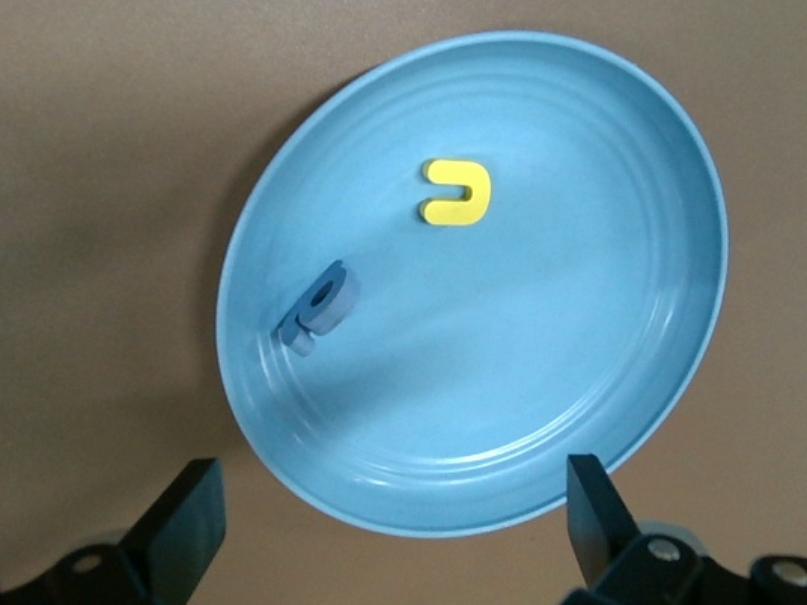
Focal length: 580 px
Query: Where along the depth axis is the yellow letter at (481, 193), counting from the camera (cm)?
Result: roughly 21.0cm
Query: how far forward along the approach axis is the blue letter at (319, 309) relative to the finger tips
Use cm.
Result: roughly 3.5cm
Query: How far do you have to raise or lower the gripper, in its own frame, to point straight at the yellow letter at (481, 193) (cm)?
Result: 7.5cm up
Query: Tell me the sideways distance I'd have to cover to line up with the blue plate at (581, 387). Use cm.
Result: 7.6cm to the right
